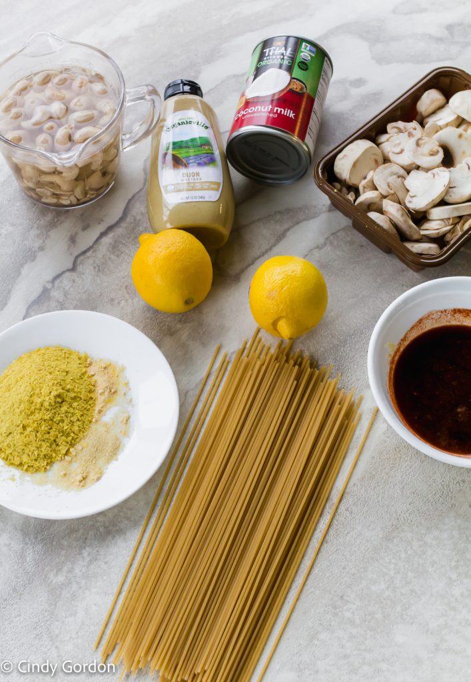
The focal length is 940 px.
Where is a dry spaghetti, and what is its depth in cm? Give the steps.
Pixel: (234, 519)
Opposite edges: (166, 680), (305, 358)
Size in the image = √((305 - 166)² + (680 - 358)²) = 351 px
Physical size ≈ 28.1 cm
Distance = focal length × physical size / size in the image = 940 × 28.1 / 351 = 75.3 cm
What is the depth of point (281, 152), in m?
0.793
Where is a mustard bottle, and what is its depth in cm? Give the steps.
Pixel: (190, 168)
Opposite edges: (178, 80), (208, 248)
Size in the image = √((208 - 178)² + (248 - 80)²) = 171 px
Physical size ≈ 14.2 cm
Distance = focal length × physical size / size in the image = 940 × 14.2 / 171 = 78.1 cm
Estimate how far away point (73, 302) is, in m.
0.821
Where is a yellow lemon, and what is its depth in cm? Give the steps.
Pixel: (172, 271)
Opposite edges: (149, 234), (194, 307)
Size in the image = √((194 - 149)² + (307 - 234)²) = 86 px
Physical size ≈ 6.8 cm
Distance = focal length × physical size / size in the image = 940 × 6.8 / 86 = 74.3 cm
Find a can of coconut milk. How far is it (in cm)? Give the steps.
Pixel: (279, 110)
Opposite edges: (260, 181), (300, 38)
Size in the image = √((300 - 260)² + (181 - 38)²) = 148 px
Physical size ≈ 12.3 cm
Distance = focal length × physical size / size in the image = 940 × 12.3 / 148 = 78.1 cm
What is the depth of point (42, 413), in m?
0.745
